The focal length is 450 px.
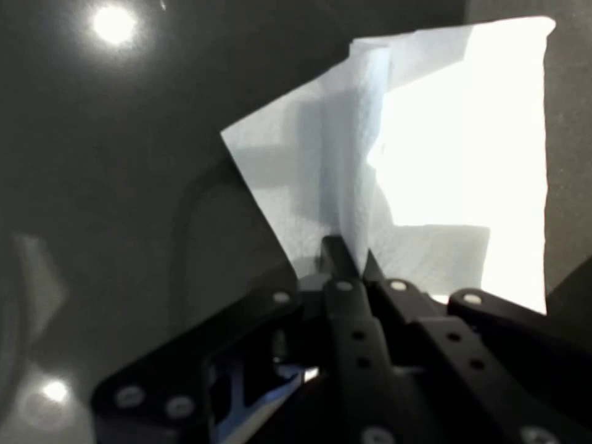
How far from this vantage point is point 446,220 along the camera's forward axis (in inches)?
6.67

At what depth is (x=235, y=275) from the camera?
0.17 meters

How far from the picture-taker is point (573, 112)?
164mm

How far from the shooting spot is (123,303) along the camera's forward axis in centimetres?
17.4

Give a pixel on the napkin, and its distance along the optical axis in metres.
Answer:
(444, 135), 0.161 metres

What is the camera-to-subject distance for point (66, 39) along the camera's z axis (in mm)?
148

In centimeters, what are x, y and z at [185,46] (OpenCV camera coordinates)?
(-3.7, -5.9, 15.1)

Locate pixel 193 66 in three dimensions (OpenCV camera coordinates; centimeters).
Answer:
(-3.5, -5.3, 15.3)

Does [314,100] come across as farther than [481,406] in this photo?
Yes

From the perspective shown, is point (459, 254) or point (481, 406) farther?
point (459, 254)

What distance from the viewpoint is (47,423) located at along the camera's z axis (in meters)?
0.19

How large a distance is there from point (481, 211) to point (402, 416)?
112 mm

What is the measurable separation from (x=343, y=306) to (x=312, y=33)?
92 millimetres

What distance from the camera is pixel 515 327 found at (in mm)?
113

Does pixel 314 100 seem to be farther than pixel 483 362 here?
Yes

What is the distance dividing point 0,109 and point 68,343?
0.305 feet

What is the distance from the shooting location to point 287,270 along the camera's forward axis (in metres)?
0.17

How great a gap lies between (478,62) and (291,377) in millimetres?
118
